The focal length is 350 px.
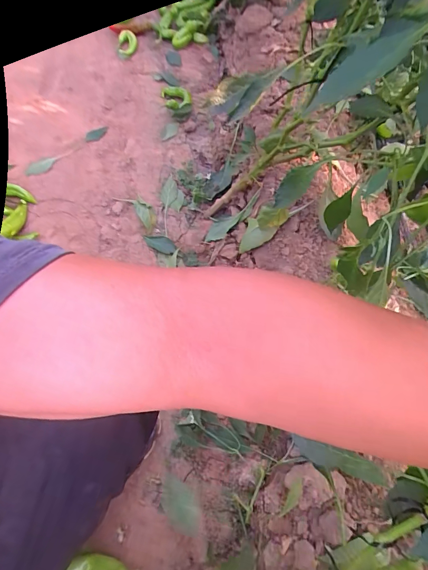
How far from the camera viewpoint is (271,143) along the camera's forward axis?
66.4 cm

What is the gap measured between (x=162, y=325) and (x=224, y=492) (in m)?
0.548

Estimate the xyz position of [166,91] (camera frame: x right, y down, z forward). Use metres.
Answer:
(-0.128, -0.527, 0.949)

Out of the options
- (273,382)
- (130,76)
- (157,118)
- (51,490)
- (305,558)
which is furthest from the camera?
(130,76)

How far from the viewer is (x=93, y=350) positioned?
0.163 m

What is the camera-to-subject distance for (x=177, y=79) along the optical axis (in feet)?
3.229

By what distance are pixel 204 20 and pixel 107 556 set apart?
1291 mm

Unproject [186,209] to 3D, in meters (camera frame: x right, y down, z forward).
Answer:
(-0.065, -0.180, 0.835)

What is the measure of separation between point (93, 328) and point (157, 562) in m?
0.587

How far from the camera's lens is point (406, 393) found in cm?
15.7

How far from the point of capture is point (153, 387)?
0.582ft

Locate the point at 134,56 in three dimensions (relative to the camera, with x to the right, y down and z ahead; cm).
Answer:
(-24.2, -69.2, 105.6)

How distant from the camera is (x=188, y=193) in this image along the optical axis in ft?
2.763

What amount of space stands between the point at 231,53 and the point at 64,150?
545mm

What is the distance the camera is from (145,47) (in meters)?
1.055

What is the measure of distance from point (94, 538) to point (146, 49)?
4.027ft

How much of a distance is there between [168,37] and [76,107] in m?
0.368

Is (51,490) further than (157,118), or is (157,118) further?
(157,118)

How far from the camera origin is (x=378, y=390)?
0.519 ft

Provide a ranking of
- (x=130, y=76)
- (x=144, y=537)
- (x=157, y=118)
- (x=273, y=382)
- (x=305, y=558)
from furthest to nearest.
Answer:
(x=130, y=76), (x=157, y=118), (x=144, y=537), (x=305, y=558), (x=273, y=382)

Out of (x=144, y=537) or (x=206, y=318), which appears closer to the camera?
(x=206, y=318)

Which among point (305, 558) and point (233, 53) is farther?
point (233, 53)

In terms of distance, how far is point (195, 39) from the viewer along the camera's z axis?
1.009 m
